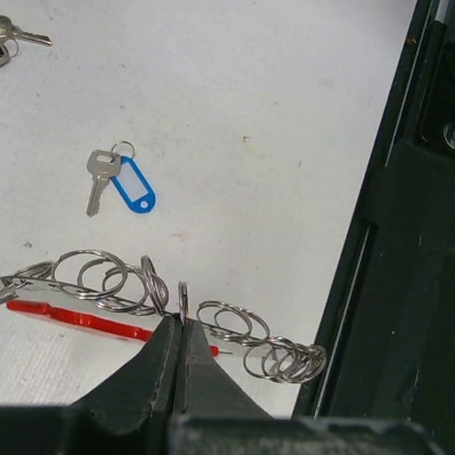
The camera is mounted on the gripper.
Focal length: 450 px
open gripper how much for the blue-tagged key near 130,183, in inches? About 0.9 inches.
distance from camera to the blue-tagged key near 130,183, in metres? Somewhere near 0.338 metres.
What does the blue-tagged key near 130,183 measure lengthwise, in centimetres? Somewhere around 3.8 centimetres.
